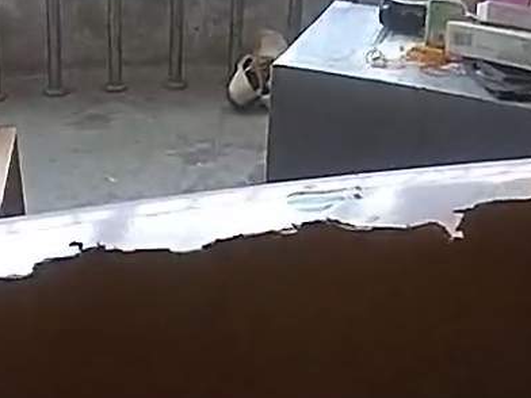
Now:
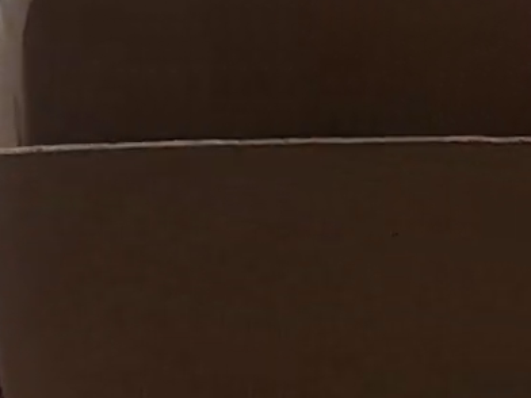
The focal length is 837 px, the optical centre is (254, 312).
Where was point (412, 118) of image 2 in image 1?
out of view
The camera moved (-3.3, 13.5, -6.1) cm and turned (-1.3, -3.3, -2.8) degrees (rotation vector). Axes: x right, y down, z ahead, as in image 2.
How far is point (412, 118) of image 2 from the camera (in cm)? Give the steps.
Match in image 1: out of view, so can't triangulate
Estimated depth ≈ 38.9 cm
